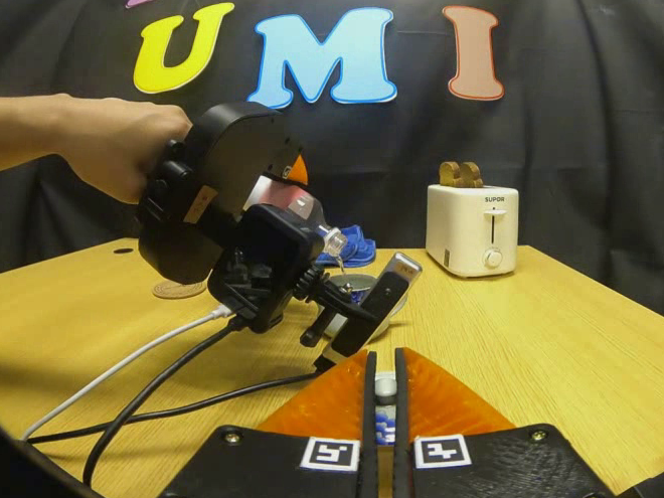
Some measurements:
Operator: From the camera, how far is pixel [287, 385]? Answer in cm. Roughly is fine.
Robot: 26
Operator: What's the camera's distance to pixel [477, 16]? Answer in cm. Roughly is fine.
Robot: 56
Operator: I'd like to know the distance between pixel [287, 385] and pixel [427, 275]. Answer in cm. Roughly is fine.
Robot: 37
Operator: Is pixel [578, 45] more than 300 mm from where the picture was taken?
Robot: yes
